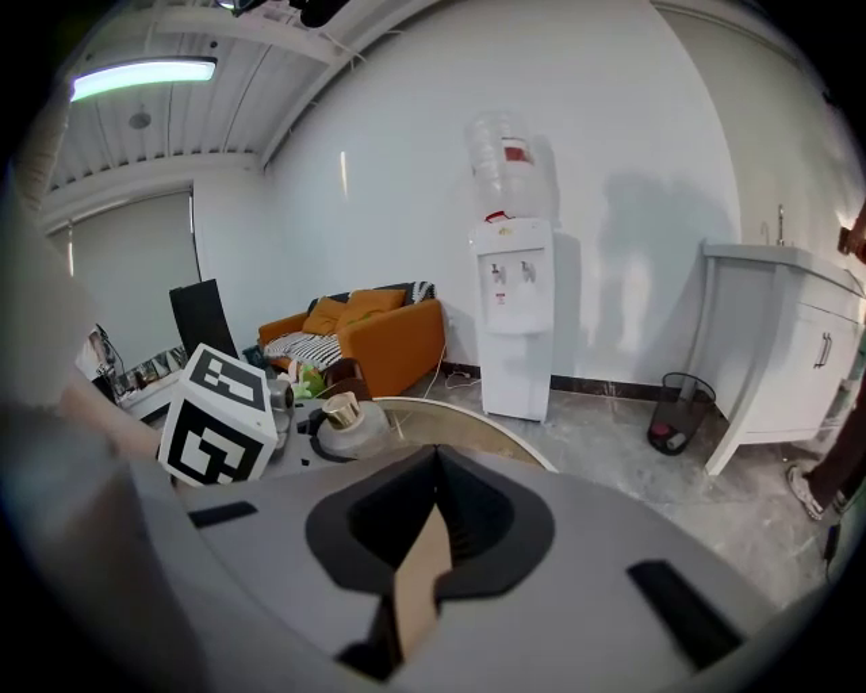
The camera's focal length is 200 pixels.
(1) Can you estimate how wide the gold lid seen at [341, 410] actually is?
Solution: The gold lid seen at [341, 410]: about 2.8 centimeters.
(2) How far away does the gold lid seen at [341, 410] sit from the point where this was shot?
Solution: Looks like 15.4 centimeters.
